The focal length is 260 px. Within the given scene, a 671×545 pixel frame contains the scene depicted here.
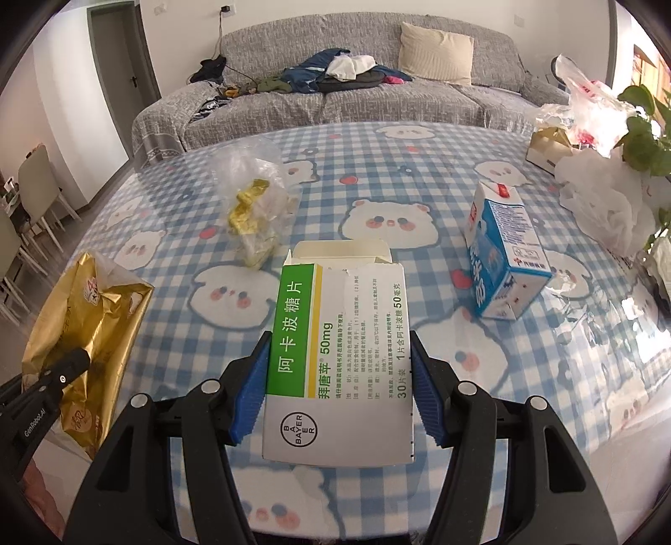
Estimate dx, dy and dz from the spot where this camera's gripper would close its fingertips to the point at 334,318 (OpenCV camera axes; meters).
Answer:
(-0.004, -0.017, -0.018)

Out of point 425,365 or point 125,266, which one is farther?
point 125,266

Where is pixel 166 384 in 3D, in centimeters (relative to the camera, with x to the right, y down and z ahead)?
(-15.0, 9.5, 16.9)

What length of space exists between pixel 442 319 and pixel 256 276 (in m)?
0.170

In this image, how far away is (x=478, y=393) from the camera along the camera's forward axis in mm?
67

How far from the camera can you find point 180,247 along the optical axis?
10.73 inches

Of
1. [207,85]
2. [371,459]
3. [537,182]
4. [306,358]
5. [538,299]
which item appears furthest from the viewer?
[207,85]

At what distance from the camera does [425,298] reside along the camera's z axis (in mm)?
208

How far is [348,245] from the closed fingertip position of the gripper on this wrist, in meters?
0.057

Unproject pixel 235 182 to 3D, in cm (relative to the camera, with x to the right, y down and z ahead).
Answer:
(-9.5, -8.0, 20.7)

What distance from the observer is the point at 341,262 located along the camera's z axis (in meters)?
0.133

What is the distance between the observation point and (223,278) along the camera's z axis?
23.6cm

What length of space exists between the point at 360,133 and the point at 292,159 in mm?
146

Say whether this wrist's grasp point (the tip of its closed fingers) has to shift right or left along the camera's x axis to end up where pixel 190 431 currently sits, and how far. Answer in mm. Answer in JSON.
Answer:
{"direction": "left", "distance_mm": 41}

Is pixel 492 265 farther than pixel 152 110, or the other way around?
pixel 152 110

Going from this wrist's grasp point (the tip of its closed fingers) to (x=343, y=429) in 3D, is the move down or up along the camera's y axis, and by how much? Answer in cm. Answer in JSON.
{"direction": "down", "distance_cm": 2.4}

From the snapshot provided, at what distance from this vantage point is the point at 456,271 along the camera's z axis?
0.222 m

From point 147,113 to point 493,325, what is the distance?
1.354 metres

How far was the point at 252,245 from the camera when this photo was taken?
0.720 feet

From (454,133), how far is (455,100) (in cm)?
62.4

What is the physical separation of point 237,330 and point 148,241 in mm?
226

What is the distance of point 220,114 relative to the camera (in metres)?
0.856

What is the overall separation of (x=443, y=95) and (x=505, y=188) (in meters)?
0.971

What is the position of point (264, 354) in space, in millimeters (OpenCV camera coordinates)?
(-31, 32, 96)

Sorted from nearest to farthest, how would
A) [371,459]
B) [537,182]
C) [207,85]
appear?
[371,459] < [537,182] < [207,85]

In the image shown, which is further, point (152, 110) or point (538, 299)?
point (152, 110)

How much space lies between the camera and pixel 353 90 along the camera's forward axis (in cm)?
85.9
